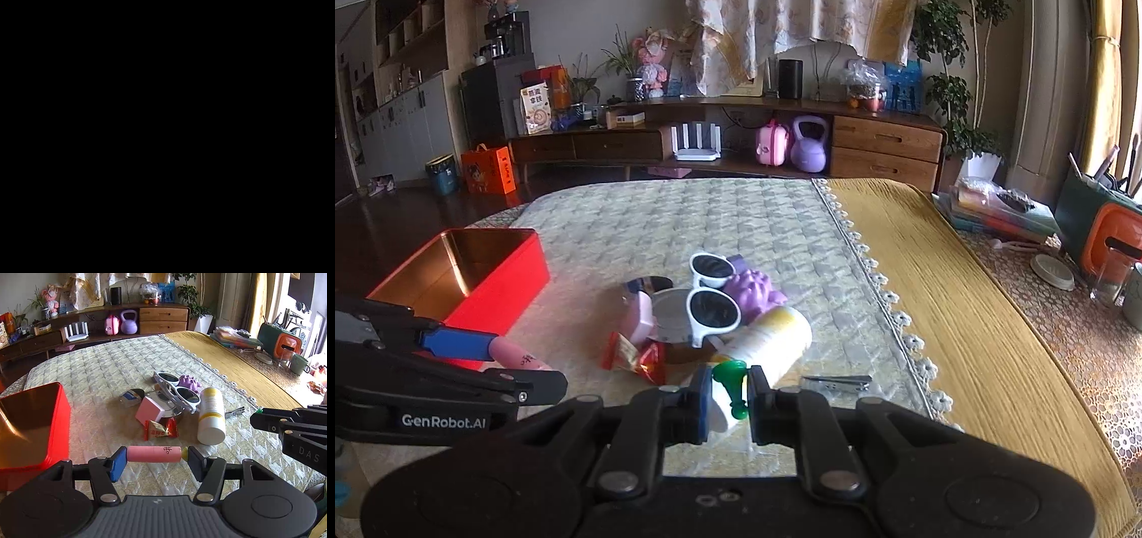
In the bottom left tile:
Which is more close to camera, the quilt at <106, 370> or the red box at <56, 418>? Reply in plain English. I'd say the red box.
Quick one: depth of the point at <175, 382>, in m? Reply in plain English. It's roughly 0.298 m from the lens.
Find the distance between the point at <107, 509> and the camera. Report lengths in m. Reply in plain English. About 0.050 m.
What's the camera's distance to the point at <25, 400>, in m? Reply in plain English. Looks like 0.247 m.
From where this photo was taken, how far away is the point at <195, 371>, in m? Reply in plain English. It's 0.428 m away.
i need the depth for the point at <95, 469>
Report lengths in m. Reply in plain English. Depth: 0.081 m.
Of the point at <135, 372> and the point at <195, 345>, which lies nearer to the camera? Reply in plain English. The point at <135, 372>, it seems.
